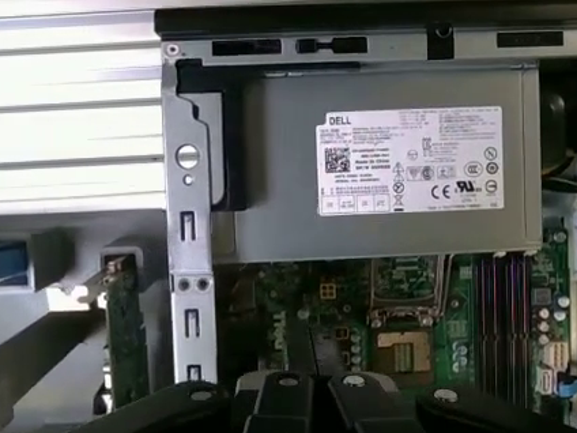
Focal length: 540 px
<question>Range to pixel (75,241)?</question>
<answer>37.1 cm, roughly.</answer>
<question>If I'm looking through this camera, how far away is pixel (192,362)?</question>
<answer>That's 21.1 cm.</answer>
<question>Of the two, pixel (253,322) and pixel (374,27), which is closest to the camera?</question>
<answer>Closer: pixel (374,27)</answer>
